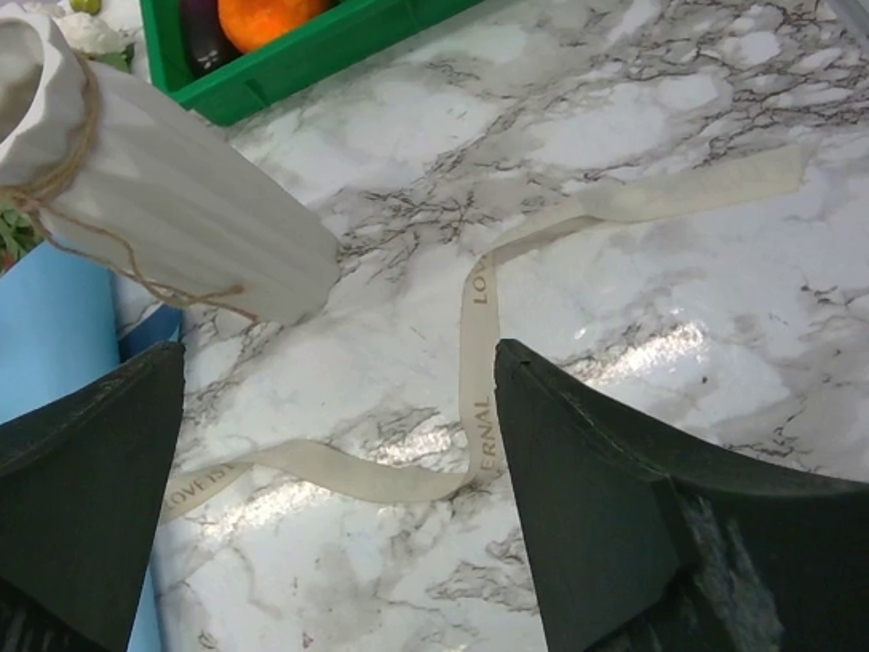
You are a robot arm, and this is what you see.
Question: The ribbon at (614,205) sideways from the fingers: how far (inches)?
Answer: Best guess: 6.1 in to the right.

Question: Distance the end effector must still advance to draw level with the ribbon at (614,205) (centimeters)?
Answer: I'd say 18.5 cm.

